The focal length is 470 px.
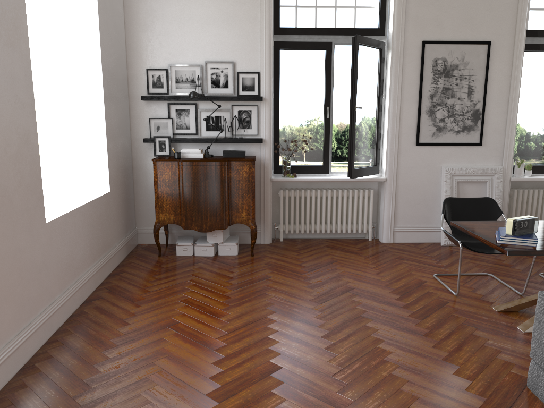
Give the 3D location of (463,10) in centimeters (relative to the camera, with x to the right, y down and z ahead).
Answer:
(242, -257, 596)

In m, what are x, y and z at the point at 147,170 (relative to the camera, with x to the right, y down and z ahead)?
(-1.64, -0.57, 6.21)

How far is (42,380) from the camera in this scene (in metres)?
3.06

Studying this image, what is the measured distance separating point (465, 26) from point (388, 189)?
7.44 feet

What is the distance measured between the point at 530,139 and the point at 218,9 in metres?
4.60

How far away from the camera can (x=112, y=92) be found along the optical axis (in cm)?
534

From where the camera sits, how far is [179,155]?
5615 mm

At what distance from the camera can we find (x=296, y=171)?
6.54 meters

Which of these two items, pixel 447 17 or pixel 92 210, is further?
pixel 447 17

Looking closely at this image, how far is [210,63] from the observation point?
5944 mm

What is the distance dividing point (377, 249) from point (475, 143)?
192 centimetres

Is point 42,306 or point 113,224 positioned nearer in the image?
point 42,306

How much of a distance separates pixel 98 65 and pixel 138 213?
2059 millimetres

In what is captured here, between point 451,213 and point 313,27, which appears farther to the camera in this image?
point 313,27

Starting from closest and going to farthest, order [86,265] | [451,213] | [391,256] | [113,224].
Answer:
[86,265] < [451,213] < [113,224] < [391,256]

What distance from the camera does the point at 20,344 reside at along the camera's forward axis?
10.5 feet

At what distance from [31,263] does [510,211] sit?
611 cm

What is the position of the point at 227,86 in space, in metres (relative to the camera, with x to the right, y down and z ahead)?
(-0.57, -1.63, 6.01)

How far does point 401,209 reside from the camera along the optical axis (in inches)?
253

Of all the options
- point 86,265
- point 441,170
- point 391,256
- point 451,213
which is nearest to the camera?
point 86,265

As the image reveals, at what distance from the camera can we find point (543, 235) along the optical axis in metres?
3.82

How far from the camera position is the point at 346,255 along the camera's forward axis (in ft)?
19.4

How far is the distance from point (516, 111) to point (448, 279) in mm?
2718
